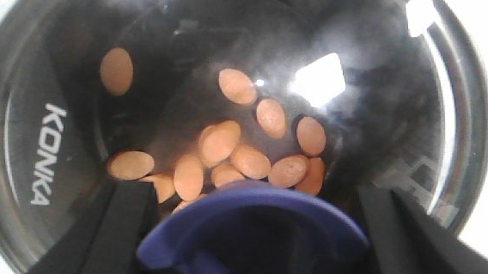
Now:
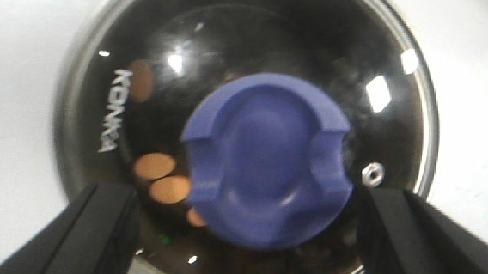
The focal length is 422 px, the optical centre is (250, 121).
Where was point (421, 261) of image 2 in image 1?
on the gripper
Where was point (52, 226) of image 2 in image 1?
on the gripper
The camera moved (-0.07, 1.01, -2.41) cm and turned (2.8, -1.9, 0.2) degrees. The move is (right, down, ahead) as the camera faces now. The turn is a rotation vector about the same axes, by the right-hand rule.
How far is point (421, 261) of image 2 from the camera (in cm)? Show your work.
Match in image 1: it moves with the camera, so can't triangulate
Depth ≈ 8.8 cm
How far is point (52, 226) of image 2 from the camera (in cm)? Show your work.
Match in image 1: it moves with the camera, so can't triangulate
Depth ≈ 9.3 cm
